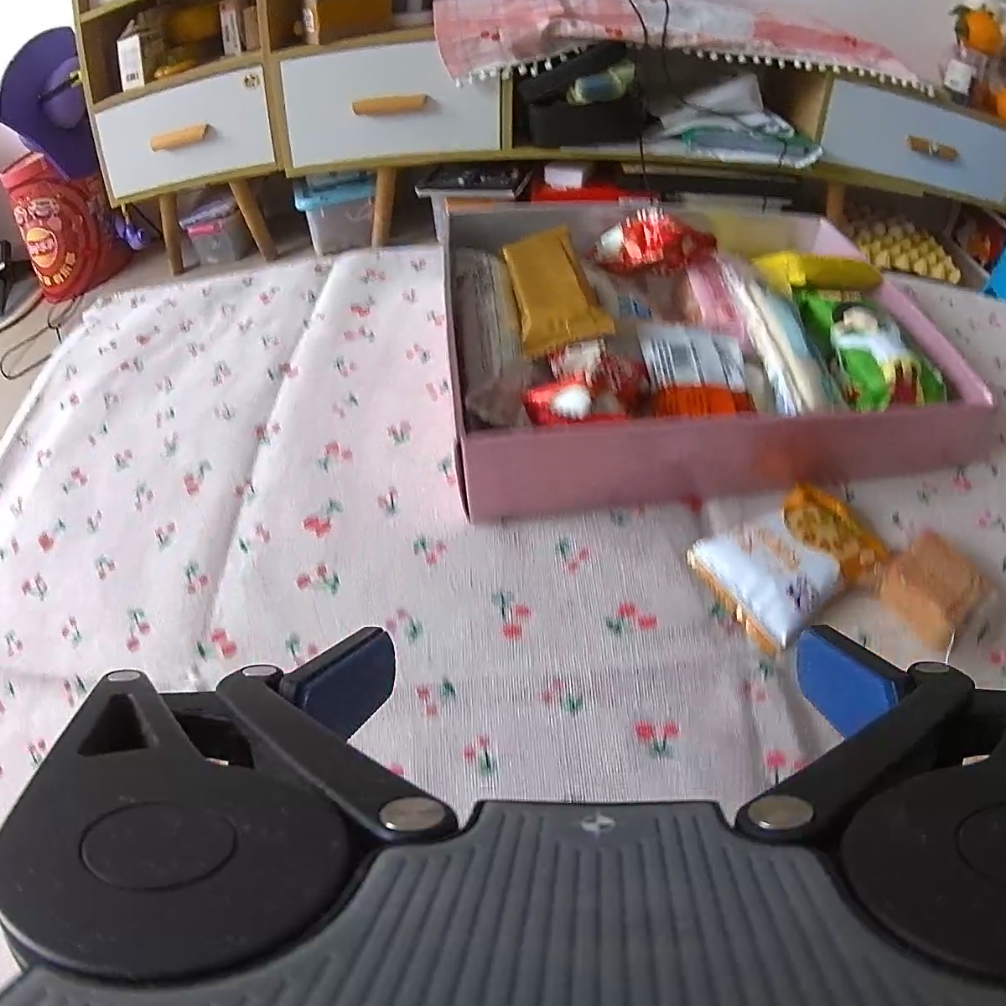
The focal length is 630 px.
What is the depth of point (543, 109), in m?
0.860
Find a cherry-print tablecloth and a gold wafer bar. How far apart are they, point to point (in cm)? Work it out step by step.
Cherry-print tablecloth: at (180, 453), depth ≈ 25.4 cm
Gold wafer bar: at (554, 298), depth ≈ 27.6 cm
Offset across the image ≈ 19.5 cm
Depth offset = 27.6 − 25.4 = 2.2 cm
Straight-line distance = √(offset across the image² + depth offset²) = √(19.5² + 2.2²) = 19.6 cm
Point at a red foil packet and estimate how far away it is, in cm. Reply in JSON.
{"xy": [650, 239], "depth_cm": 32.5}
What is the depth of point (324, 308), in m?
0.337
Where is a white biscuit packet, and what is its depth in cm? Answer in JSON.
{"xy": [759, 582], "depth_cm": 22.0}
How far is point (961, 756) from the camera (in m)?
0.080
